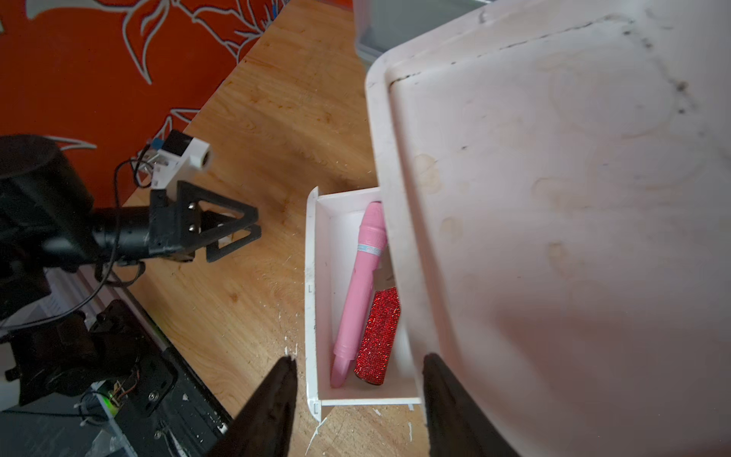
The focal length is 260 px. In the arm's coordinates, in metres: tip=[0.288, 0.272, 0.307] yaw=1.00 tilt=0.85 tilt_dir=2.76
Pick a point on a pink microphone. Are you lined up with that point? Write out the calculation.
Pink microphone: pixel (371, 235)
Spot straight below the gripper: (376, 357)
Gap right in the image ~ -0.031 m
Gap up in the image ~ 0.128 m
Image right, in the arm's axes = (cos(yaw), sin(yaw)) = (cos(1.00), sin(1.00)) = (0.540, 0.841)
Image up, in the arm's axes = (-sin(yaw), cos(yaw)) = (-0.841, 0.540)
Move = gap right * image right + gap up * image up = -0.031 * (0.540, 0.841) + 0.128 * (-0.841, 0.540) = (-0.124, 0.043) m
Target = tip + move = (0.288, 0.272) + (-0.124, 0.043) = (0.164, 0.315) m
Length of the move = sqrt((-0.124)**2 + 0.043**2) = 0.131 m
Lined up (within 0.02 m)? 0.131 >= 0.02, so no
